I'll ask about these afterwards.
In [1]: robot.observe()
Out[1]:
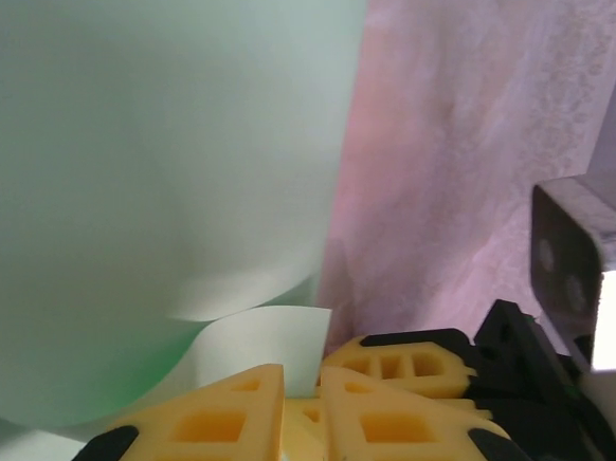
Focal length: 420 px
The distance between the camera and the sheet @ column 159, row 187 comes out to 8.6 cm.
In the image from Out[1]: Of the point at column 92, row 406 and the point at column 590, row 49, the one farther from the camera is the point at column 590, row 49.
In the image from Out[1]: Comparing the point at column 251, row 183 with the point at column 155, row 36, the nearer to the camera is the point at column 155, row 36.
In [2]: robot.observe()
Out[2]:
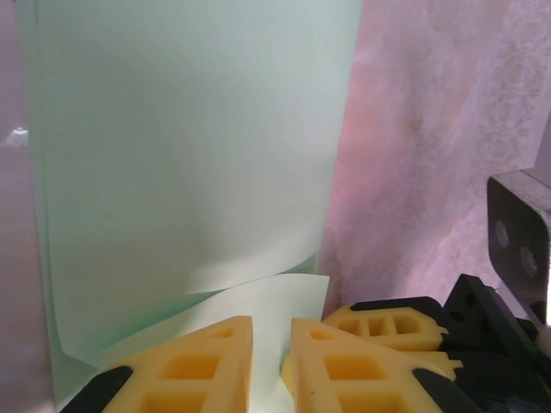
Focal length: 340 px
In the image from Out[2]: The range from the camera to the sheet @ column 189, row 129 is 8.8 cm.
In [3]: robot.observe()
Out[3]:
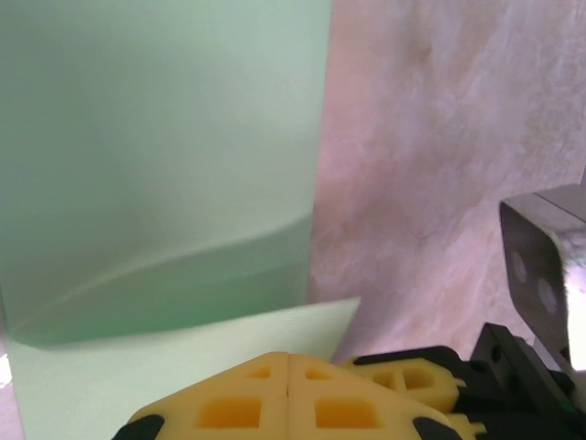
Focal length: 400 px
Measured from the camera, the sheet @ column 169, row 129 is 10.3 cm away.
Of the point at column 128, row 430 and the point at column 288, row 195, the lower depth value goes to the point at column 128, row 430.
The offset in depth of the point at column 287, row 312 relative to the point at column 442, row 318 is -11.4 cm.
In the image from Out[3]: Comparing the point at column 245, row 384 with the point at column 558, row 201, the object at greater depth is the point at column 558, row 201.
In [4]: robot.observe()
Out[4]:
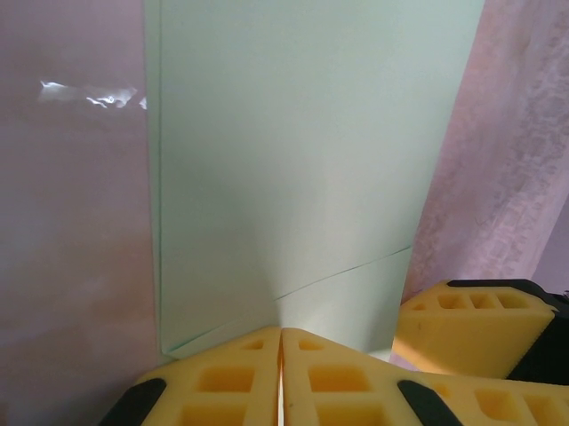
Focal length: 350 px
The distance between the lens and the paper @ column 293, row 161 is 7.6 cm.
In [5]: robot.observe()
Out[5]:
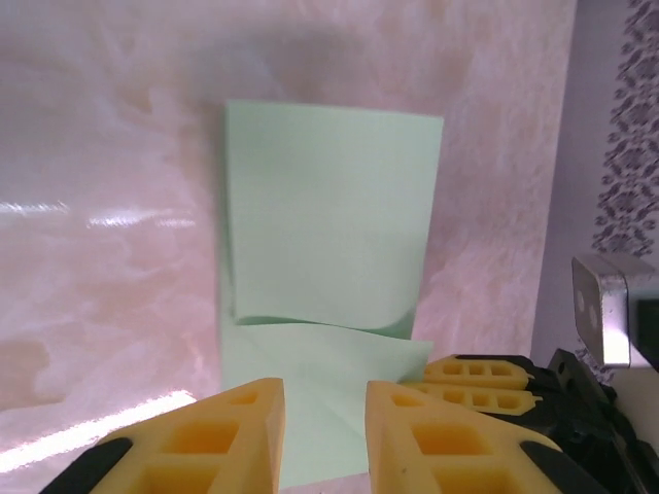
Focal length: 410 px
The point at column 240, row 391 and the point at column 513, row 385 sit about 13.9 cm from each other.
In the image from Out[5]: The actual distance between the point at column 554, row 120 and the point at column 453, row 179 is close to 27.0 cm.
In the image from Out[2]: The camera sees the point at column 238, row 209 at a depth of 10.6 cm.
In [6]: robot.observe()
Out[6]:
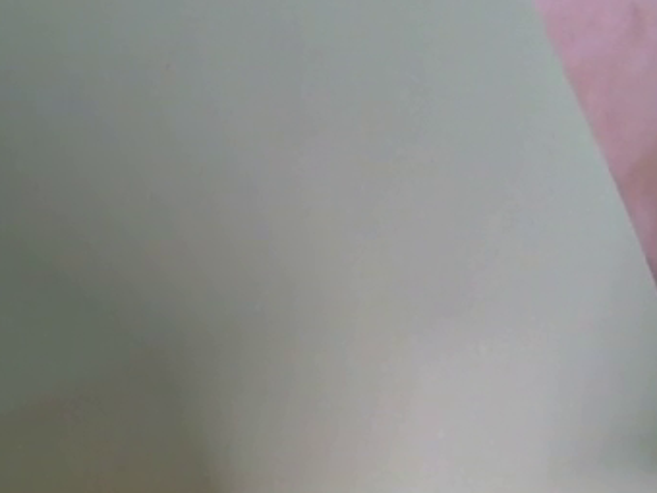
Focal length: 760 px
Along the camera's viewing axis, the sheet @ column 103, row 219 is 6.6 cm out.
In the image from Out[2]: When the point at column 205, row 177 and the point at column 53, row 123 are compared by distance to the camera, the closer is the point at column 53, row 123.
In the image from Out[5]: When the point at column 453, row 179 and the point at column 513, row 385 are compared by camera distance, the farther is the point at column 453, row 179.
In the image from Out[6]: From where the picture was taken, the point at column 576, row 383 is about 12.6 cm away.
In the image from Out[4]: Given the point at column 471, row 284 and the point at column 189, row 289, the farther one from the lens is the point at column 471, row 284.
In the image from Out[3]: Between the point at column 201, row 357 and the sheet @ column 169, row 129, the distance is 7.3 cm.
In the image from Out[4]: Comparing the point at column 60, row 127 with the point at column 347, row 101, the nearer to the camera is the point at column 60, row 127.
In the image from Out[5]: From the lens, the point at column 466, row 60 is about 32.2 cm away.
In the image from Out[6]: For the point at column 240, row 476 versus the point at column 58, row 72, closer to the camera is the point at column 58, row 72.
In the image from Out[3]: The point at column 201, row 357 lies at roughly 13.0 cm from the camera.
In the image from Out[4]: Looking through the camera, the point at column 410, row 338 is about 13.2 cm away.
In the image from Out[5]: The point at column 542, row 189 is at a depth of 50.5 cm.
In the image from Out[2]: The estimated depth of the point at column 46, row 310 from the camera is 7.4 cm.
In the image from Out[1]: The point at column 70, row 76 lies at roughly 6.8 cm from the camera.
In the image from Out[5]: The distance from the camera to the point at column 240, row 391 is 8.2 cm.
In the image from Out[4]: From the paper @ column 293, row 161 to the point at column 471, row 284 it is 10.4 cm.
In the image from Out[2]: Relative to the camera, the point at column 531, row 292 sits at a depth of 9.9 cm.
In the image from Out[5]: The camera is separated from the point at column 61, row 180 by 13.5 cm.
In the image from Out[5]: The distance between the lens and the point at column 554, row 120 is 50.3 cm.
